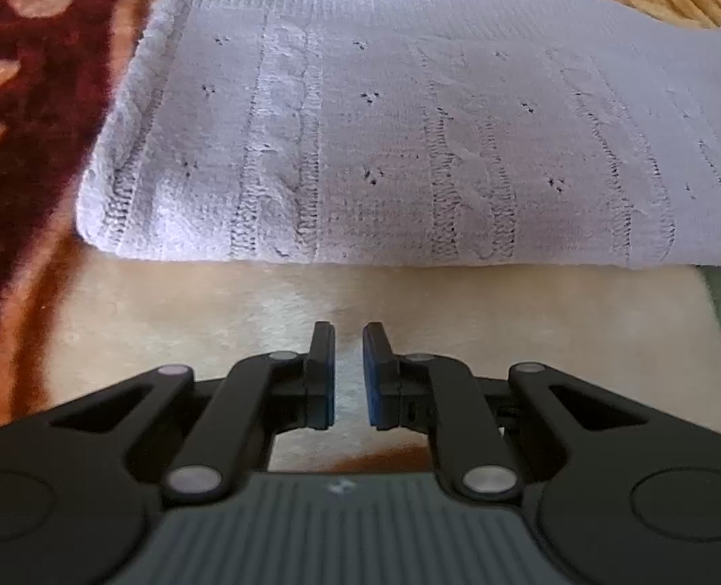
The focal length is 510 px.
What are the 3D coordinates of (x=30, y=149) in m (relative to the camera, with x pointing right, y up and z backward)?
(-0.166, 0.066, -0.206)

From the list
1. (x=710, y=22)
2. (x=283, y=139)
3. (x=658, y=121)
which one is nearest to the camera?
(x=283, y=139)

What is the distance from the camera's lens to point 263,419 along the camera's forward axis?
0.085 metres

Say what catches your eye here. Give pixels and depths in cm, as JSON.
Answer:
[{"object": "floral blanket", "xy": [471, 296], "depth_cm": 18.9}, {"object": "folded lilac knit sweater", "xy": [444, 148], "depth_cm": 20.9}]

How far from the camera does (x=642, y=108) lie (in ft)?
0.771

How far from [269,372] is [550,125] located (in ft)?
0.616

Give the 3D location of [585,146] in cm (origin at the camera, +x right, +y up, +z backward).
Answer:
(10.8, 6.6, -21.6)

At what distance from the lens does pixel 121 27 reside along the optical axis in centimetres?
26.2

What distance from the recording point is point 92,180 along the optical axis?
158 millimetres

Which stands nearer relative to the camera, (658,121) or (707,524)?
(707,524)

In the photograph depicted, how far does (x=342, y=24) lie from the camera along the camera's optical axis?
0.254m

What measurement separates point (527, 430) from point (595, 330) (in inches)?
4.73

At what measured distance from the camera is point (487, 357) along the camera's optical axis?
178mm

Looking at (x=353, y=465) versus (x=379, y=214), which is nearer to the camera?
(x=353, y=465)

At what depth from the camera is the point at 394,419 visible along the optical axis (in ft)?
0.350

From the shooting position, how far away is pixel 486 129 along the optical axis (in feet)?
0.706

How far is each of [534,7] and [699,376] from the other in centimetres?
25.2

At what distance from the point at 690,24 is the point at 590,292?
40.5cm
